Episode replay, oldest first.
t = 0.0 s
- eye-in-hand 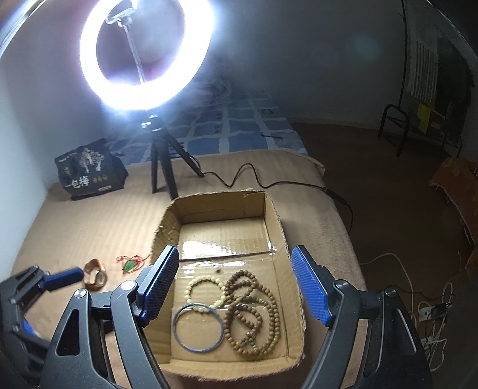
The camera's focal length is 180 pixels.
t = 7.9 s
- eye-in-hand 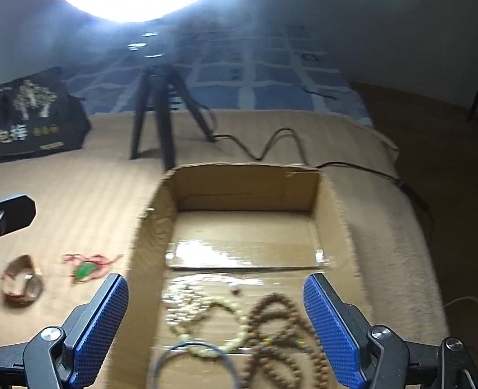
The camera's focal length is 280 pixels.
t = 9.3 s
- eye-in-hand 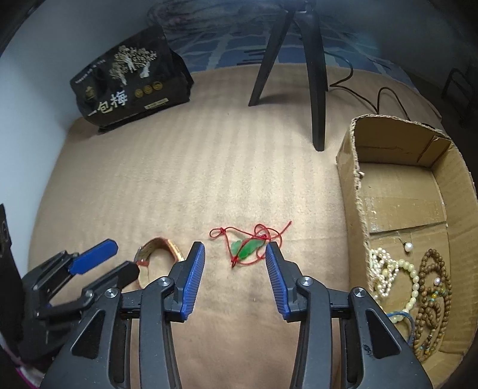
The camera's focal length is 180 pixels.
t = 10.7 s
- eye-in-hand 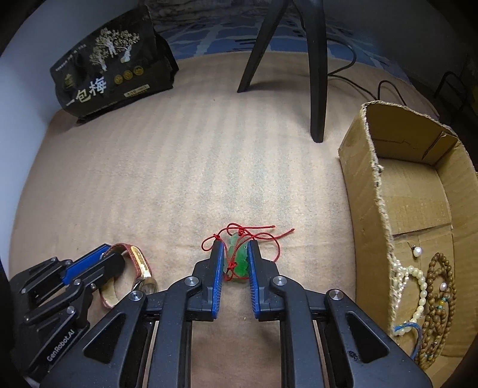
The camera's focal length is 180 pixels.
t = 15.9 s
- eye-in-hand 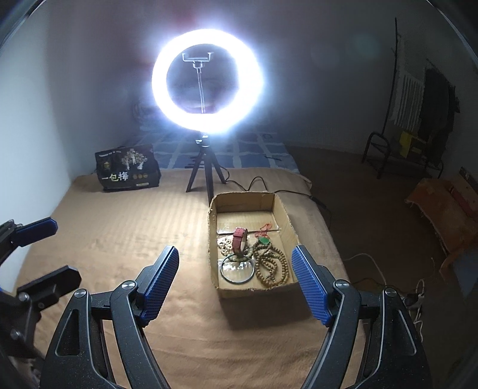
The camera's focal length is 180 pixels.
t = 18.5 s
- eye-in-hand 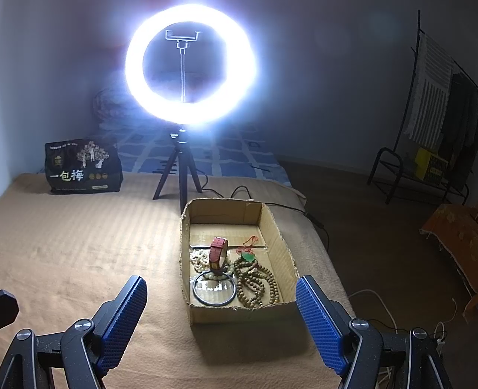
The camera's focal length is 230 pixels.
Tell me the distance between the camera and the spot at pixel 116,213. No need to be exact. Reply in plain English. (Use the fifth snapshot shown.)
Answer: Maybe 0.49 metres.
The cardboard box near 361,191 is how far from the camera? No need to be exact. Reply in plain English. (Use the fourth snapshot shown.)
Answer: About 0.10 metres from the camera.
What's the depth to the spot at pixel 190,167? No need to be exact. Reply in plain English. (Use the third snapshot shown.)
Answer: I'd estimate 0.21 metres.
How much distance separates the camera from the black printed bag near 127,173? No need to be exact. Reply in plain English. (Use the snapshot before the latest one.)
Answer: Close to 0.55 metres.
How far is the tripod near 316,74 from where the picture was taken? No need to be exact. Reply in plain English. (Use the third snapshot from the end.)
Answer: 0.12 metres from the camera.
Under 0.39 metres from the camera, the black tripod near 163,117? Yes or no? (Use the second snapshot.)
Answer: Yes.
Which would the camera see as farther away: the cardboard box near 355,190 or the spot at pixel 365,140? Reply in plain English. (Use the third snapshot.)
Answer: Looks like the spot at pixel 365,140.
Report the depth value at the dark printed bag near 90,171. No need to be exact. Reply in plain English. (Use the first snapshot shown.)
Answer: Roughly 0.40 metres from the viewpoint.
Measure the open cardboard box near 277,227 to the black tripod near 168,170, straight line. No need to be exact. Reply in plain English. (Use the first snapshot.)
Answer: Approximately 0.22 metres.
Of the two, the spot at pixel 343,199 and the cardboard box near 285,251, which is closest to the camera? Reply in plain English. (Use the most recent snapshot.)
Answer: The cardboard box near 285,251 sits closer.
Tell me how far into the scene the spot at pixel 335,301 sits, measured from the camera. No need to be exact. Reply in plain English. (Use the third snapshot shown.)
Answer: 0.07 metres.
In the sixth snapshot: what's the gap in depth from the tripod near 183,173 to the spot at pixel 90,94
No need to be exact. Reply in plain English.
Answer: Something like 0.50 metres.
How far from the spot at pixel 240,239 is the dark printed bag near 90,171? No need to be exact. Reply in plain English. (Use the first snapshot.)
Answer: It comes to 0.45 metres.
